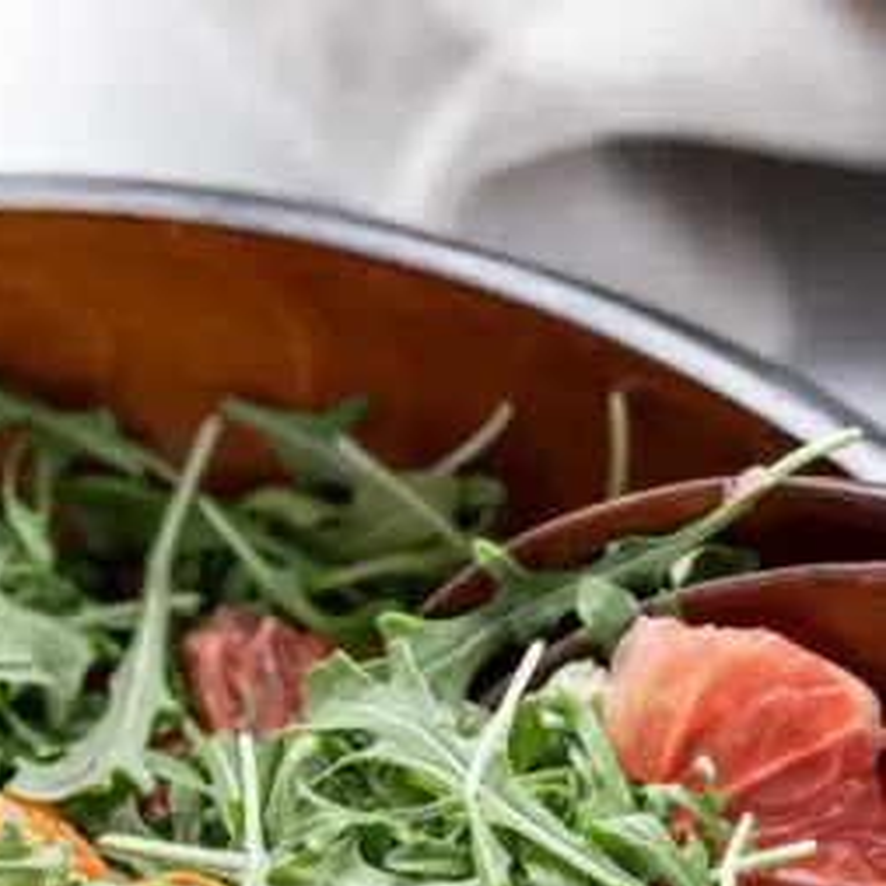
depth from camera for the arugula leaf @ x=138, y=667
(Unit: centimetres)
54.0
